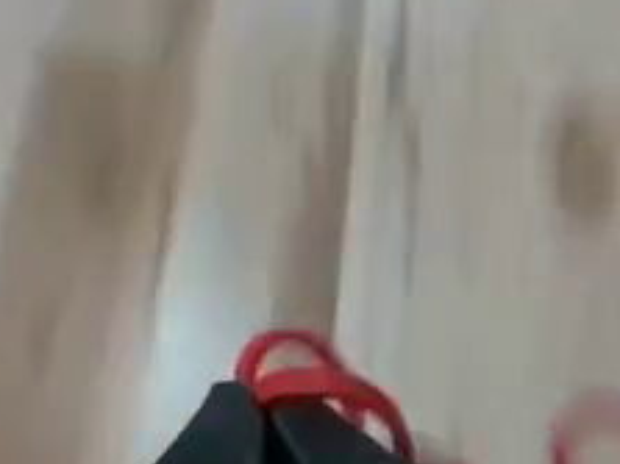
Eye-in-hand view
Prompt: depth of the surface at (412, 45)
Report lengths in mm. No need to be exact. Answer in a sentence.
Response: In camera coordinates, the surface at (412, 45) has a depth of 269 mm.

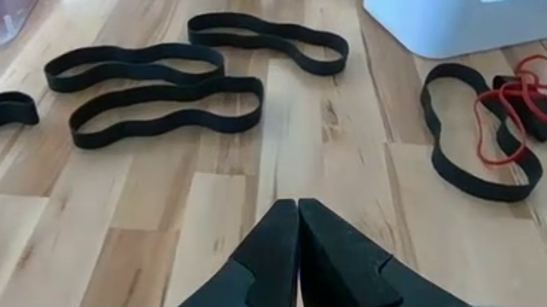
Prompt: depth of the surface at (218, 103)
Report lengths in mm. No need to be exact. Answer in a sentence.
Response: In camera coordinates, the surface at (218, 103) has a depth of 364 mm.

